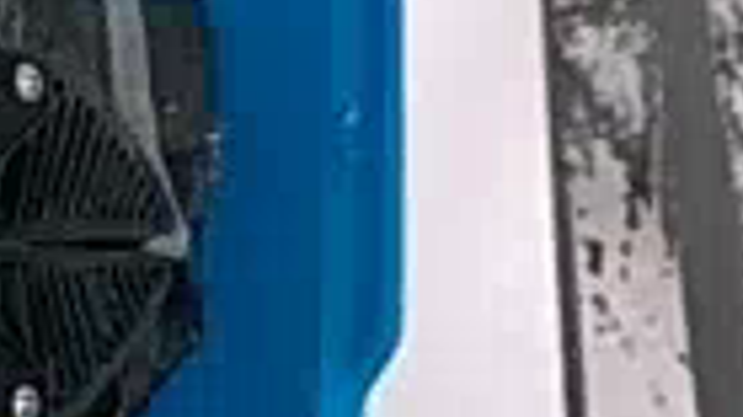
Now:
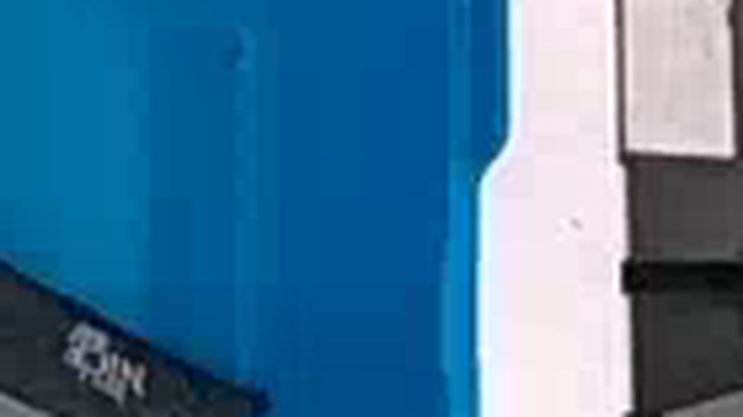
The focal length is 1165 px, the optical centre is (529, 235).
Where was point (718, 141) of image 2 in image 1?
out of view
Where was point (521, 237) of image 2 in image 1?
out of view
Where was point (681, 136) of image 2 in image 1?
out of view
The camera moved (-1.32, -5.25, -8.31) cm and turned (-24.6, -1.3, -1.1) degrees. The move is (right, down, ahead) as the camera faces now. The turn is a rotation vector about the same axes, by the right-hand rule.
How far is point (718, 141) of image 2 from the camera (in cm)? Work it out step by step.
Match in image 1: out of view, so can't triangulate
Estimated depth ≈ 217.5 cm
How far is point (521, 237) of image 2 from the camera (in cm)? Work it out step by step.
Match in image 1: out of view, so can't triangulate
Estimated depth ≈ 43.8 cm
